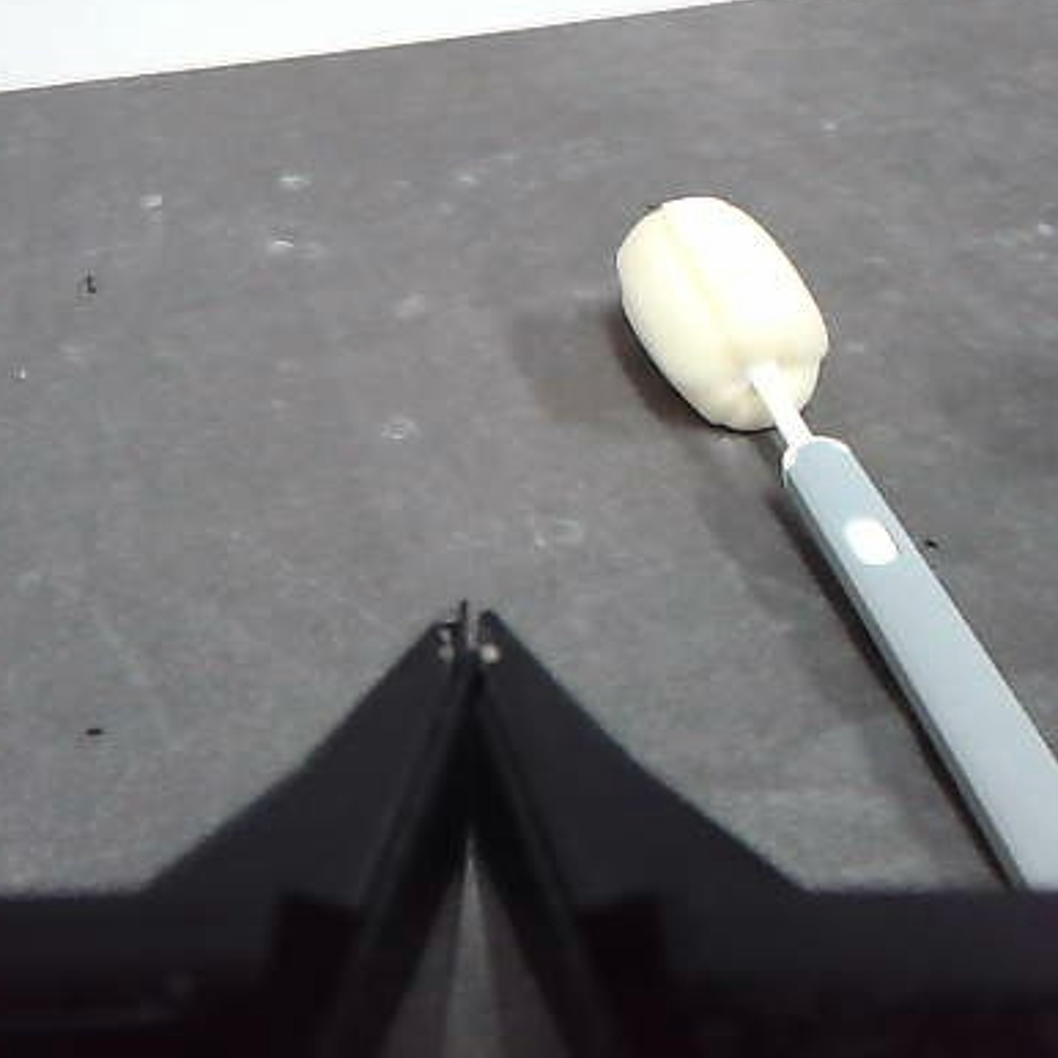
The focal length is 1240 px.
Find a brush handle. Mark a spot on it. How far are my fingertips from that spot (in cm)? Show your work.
Where the fingertips would meet: pixel (467, 653), depth ≈ 13.3 cm
Brush handle: pixel (1029, 809), depth ≈ 24.3 cm
Forward = object depth − fingertip depth = 24.3 − 13.3 = 11.0 cm
Right of the fingertips ≈ 10.9 cm
Down from the fingertips ≈ 5.2 cm
Total distance = √(forward² + right² + down²) = √(11.0² + 10.9² + 5.2²) = 16.3 cm
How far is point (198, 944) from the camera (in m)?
0.06
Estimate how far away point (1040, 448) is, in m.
0.37
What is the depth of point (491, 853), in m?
0.11
